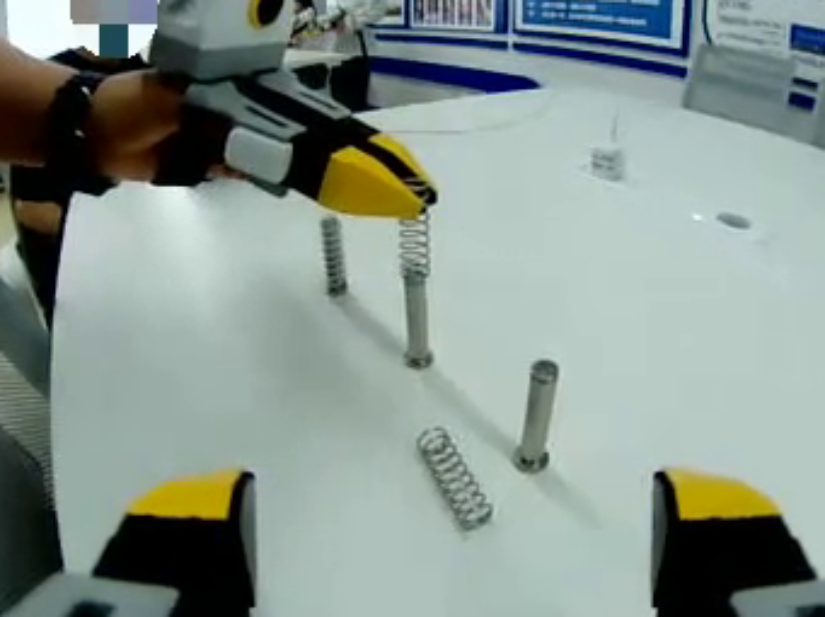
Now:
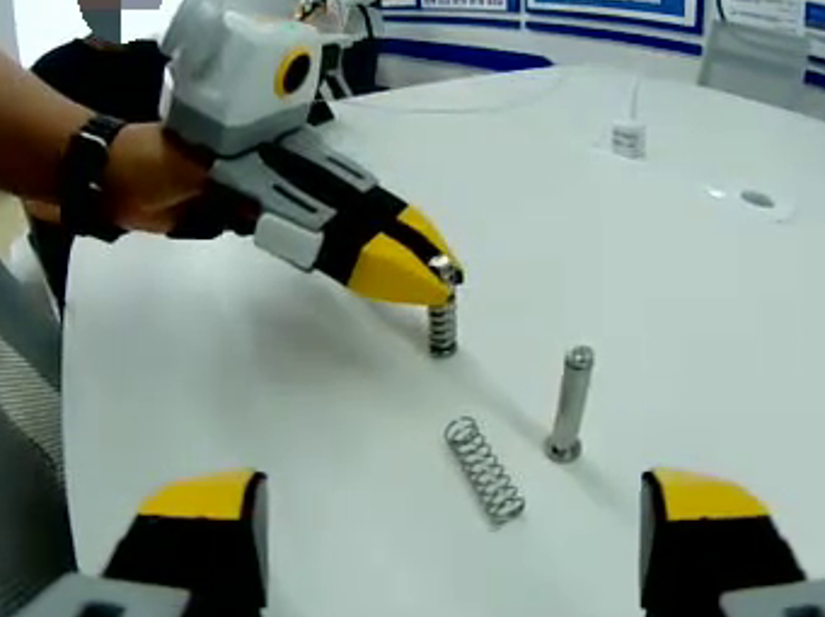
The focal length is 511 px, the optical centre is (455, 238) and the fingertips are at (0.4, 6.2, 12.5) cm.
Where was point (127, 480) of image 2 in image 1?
[114, 484]
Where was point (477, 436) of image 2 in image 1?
[449, 446]
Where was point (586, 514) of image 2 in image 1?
[554, 522]
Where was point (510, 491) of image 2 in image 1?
[479, 498]
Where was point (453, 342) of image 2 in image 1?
[428, 353]
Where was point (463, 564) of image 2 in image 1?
[434, 571]
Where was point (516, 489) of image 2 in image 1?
[485, 497]
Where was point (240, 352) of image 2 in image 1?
[224, 355]
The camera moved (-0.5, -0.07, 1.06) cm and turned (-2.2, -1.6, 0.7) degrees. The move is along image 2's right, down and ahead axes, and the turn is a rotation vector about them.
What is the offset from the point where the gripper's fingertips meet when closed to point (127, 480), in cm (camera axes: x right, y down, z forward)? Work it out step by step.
Same point in image 1: (114, 484)
Lens distortion: too large to triangulate
Estimated depth ≈ 18.5 cm
Right of the camera ≈ -15.6 cm
Down from the camera ≈ 11.5 cm
From the fingertips = (right, down, depth) - fingertips = (-15.6, 11.5, 18.5) - (0.4, 6.2, 12.5) = (-16.0, 5.3, 6.0) cm
Would closing now pinch that exact spot? no
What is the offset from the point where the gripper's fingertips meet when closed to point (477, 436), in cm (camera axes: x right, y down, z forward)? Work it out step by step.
Same point in image 1: (449, 446)
Lens distortion: too large to triangulate
Estimated depth ≈ 21.2 cm
Right of the camera ≈ 1.0 cm
Down from the camera ≈ 8.7 cm
From the fingertips = (right, down, depth) - fingertips = (1.0, 8.7, 21.2) - (0.4, 6.2, 12.5) = (0.6, 2.5, 8.7) cm
Would closing now pinch that exact spot? no
